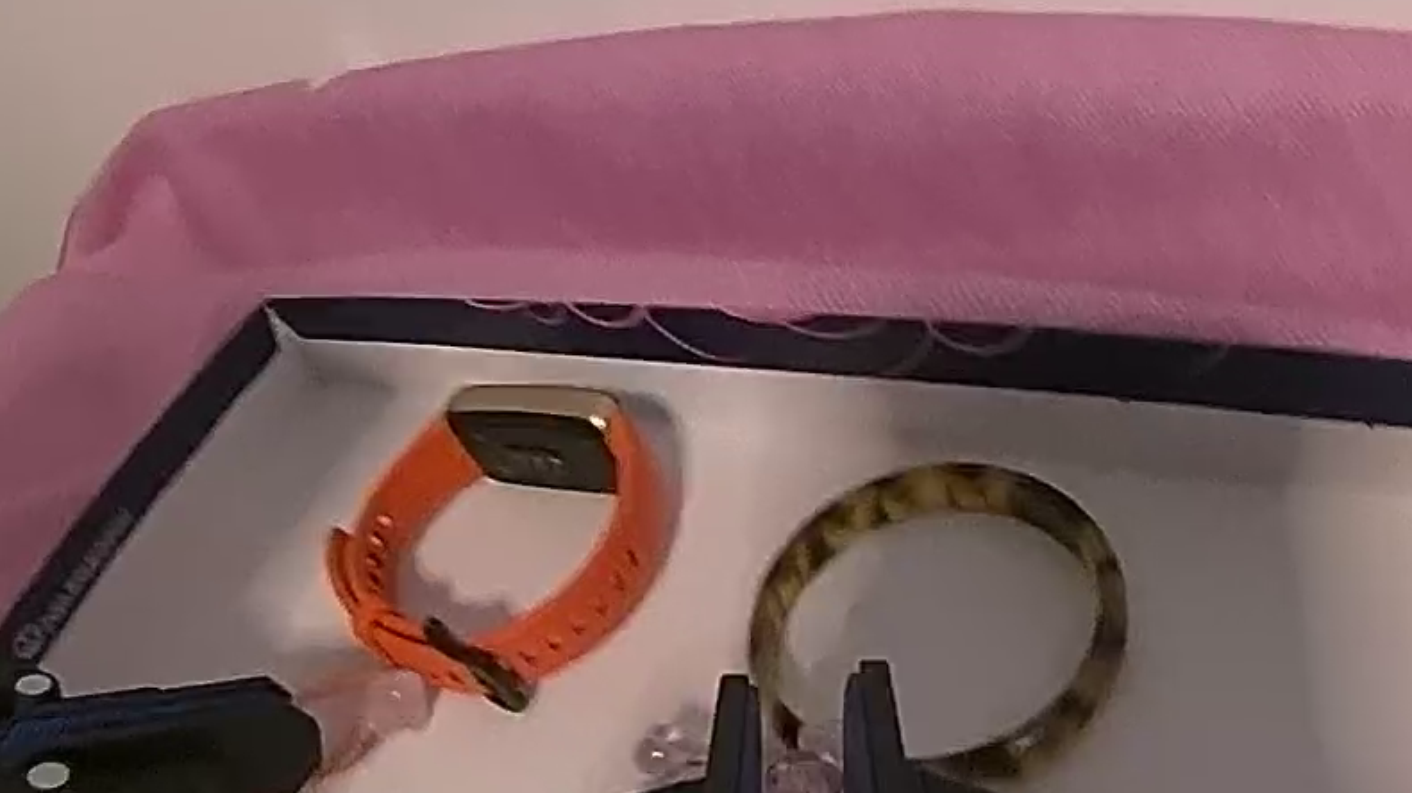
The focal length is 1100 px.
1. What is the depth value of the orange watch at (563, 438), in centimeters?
21.4 cm
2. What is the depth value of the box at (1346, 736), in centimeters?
14.4 cm
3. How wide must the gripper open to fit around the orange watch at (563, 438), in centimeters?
6.5 cm
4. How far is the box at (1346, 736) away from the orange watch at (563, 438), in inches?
6.0 in
